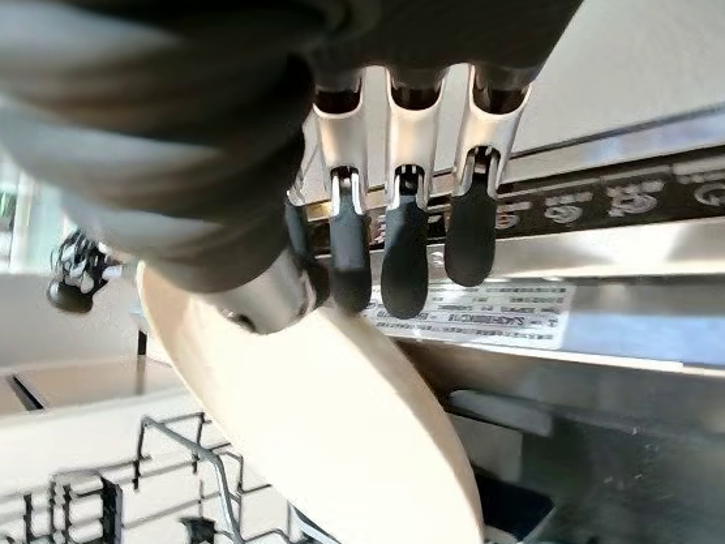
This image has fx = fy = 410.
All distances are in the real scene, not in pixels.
Straight-line distance, point (x=696, y=227) to point (x=299, y=281): 11.9 centimeters.
From where the picture was taken, point (x=653, y=131) is about 15.0 centimeters away.
Seen from the camera, point (x=696, y=227) lies at a depth of 12.6 centimeters.
Seen from the camera, point (x=543, y=414) lies at a depth of 17.3 centimeters.
The camera is separated from point (x=715, y=265) by 12.3 centimeters.
Checking point (x=502, y=290) against point (x=299, y=281), the one with less depth is point (x=299, y=281).
Seen from the camera, point (x=356, y=514) lies at a depth of 25.5 centimeters.
The distance separating point (x=502, y=290) and point (x=653, y=131) is roughly 7.5 centimeters.
